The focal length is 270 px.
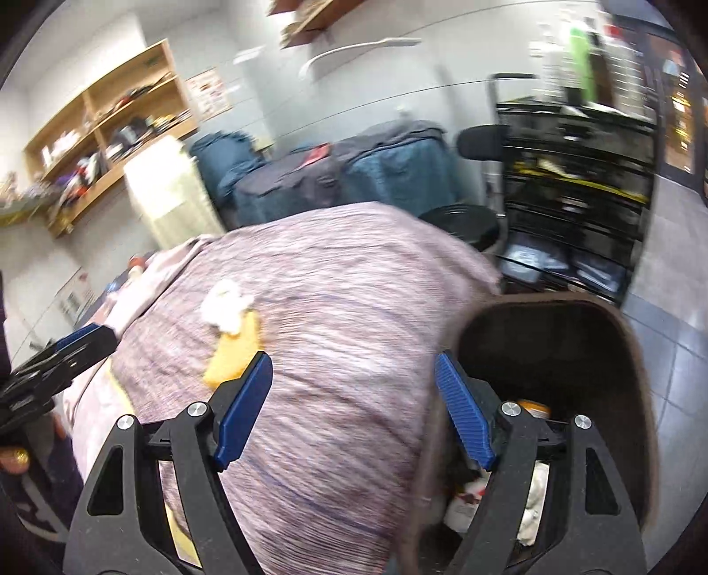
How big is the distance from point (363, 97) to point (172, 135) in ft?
4.42

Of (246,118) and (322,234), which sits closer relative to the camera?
(322,234)

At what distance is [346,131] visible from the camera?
5.308ft

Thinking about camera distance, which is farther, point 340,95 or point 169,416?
point 340,95

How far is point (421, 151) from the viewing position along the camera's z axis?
889 millimetres

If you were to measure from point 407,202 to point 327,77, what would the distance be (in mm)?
1222

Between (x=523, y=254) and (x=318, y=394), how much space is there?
59.1 centimetres

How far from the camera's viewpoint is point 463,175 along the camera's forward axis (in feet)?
3.64

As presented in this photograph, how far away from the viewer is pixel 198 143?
209.9 centimetres

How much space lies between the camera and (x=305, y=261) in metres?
0.34

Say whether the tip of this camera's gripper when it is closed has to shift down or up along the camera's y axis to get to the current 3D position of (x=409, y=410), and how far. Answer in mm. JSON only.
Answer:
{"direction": "down", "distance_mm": 57}

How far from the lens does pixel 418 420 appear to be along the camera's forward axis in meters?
0.19

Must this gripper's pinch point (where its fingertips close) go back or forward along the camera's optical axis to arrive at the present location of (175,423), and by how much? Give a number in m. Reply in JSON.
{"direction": "back", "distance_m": 0.066}

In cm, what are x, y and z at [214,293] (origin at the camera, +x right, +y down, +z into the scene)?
(-20.6, 1.1, 36.1)

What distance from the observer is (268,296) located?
0.33m

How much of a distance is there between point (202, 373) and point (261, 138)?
9.687ft

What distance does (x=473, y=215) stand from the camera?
81.4cm

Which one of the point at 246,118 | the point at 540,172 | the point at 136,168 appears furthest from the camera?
the point at 246,118

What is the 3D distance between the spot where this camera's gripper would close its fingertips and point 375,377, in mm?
68

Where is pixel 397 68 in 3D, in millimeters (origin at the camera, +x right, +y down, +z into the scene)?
(202, -1050, 991)

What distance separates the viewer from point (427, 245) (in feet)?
1.00

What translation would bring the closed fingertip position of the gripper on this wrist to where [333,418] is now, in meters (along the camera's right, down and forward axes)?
(-0.016, 0.052, 0.039)

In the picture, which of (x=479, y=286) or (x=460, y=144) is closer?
(x=479, y=286)

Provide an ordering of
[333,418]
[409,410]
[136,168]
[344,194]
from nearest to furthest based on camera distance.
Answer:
[333,418], [409,410], [344,194], [136,168]

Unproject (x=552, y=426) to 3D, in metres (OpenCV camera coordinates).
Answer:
(0.065, 0.046, 0.064)

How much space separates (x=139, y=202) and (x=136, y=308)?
114.3 centimetres

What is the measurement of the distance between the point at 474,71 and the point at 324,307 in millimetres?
1093
